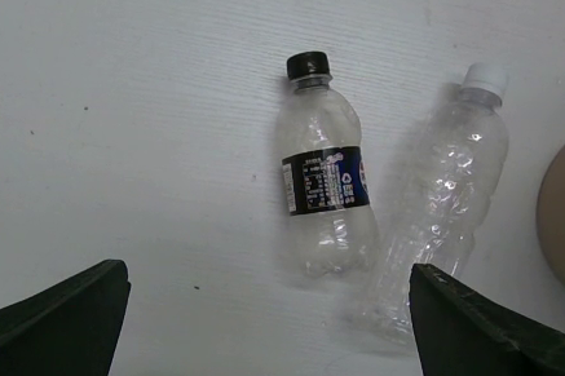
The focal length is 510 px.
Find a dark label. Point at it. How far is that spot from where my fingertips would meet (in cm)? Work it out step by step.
Where the fingertips would meet: pixel (265, 274), depth: about 14.9 cm
Dark label: pixel (323, 178), depth: about 33.4 cm
Forward = object depth - fingertip depth = 33.4 - 14.9 = 18.5 cm
Right of the fingertips: about 3.2 cm
Down from the fingertips: about -4.2 cm
Straight-line distance = sqrt(forward^2 + right^2 + down^2) = sqrt(18.5^2 + 3.2^2 + (-4.2)^2) = 19.2 cm
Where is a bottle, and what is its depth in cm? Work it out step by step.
Pixel: (335, 237)
Edge pixels: (304, 54), (340, 272)
Span in the image = sqrt((340 - 304)^2 + (272 - 54)^2) = 221 px
Physical span: about 15.2 cm
Distance = focal length * physical span / span in the image = 510 * 15.2 / 221 = 35.1 cm
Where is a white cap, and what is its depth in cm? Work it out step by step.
Pixel: (488, 76)
Edge pixels: (467, 72), (507, 84)
Span in the image = sqrt((507 - 467)^2 + (84 - 72)^2) = 42 px
Physical span: about 2.9 cm
Distance = focal length * physical span / span in the image = 510 * 2.9 / 42 = 35.2 cm
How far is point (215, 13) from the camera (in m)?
0.382
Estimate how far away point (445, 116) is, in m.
0.366
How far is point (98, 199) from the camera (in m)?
0.378
